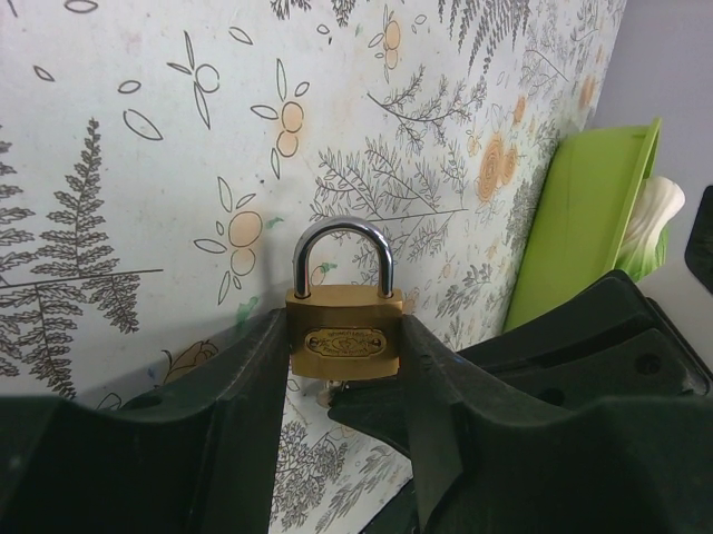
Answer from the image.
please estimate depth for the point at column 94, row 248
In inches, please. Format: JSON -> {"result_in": 3.7}
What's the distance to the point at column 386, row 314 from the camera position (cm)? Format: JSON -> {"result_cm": 13.4}
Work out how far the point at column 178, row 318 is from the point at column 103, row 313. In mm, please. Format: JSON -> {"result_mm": 21}
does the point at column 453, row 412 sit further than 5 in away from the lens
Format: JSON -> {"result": false}
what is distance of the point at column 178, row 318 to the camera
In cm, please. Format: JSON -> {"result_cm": 11.7}
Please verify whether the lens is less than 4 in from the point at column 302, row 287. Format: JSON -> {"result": false}
